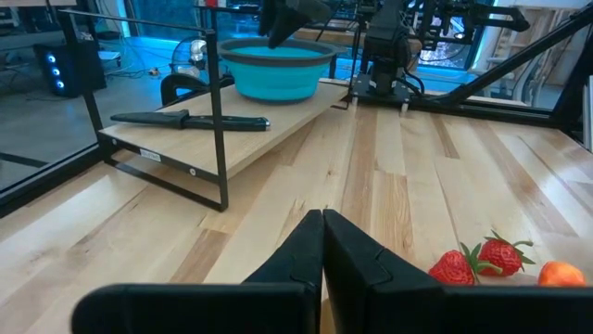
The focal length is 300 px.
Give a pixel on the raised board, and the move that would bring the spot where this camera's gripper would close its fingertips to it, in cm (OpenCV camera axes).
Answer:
(277, 125), offset (-4.0, -8.1, 31.2)

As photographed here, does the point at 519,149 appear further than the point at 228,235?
Yes

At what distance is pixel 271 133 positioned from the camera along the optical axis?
0.399 m

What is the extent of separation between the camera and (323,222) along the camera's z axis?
92 millimetres

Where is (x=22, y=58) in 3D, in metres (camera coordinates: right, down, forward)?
(-2.980, -1.200, 3.212)

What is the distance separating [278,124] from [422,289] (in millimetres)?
392

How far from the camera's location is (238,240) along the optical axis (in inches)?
11.43

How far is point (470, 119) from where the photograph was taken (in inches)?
24.78

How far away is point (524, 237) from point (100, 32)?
483.3cm

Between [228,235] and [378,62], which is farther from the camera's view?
[378,62]

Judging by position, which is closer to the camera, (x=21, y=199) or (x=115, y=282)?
(x=115, y=282)

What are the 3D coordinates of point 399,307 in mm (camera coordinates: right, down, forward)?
(16, 21, 46)

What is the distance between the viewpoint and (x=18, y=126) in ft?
7.752

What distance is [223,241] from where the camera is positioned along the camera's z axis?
28.8 centimetres

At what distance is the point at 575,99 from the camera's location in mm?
569

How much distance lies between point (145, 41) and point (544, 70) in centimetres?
408.9

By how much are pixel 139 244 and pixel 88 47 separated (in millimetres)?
3805

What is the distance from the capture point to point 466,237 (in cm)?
31.1
